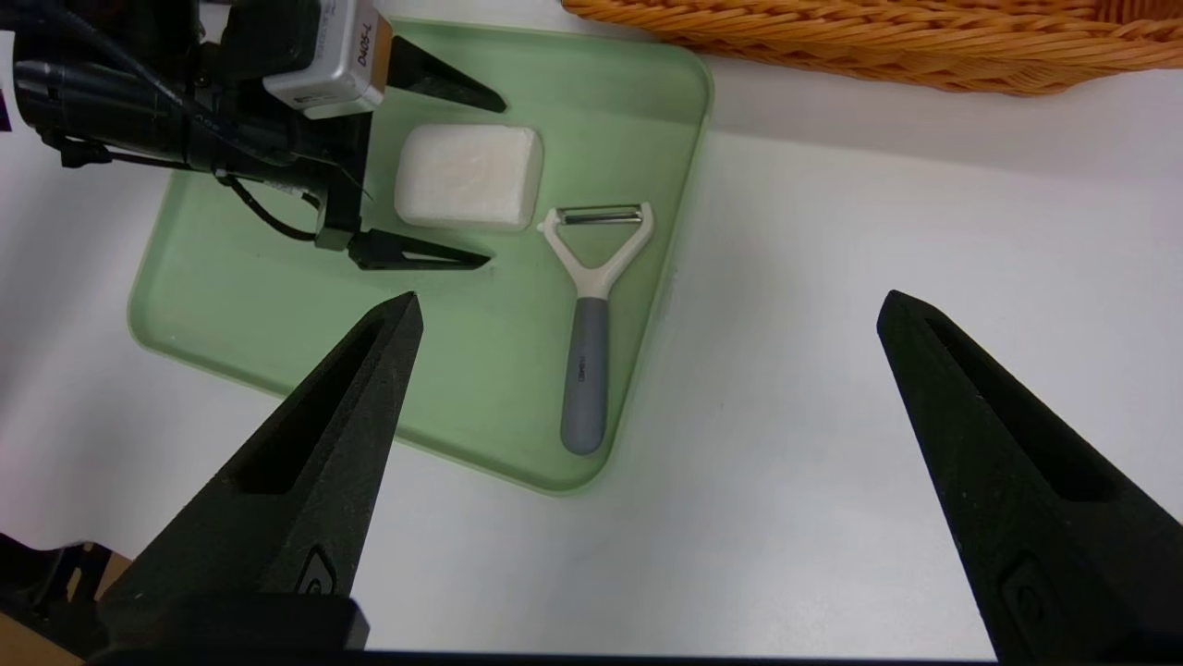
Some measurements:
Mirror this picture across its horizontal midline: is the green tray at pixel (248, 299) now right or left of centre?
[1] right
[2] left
[2]
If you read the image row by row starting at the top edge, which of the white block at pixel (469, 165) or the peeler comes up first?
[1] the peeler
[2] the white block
[2]
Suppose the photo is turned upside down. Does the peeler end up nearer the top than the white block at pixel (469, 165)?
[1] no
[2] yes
[2]
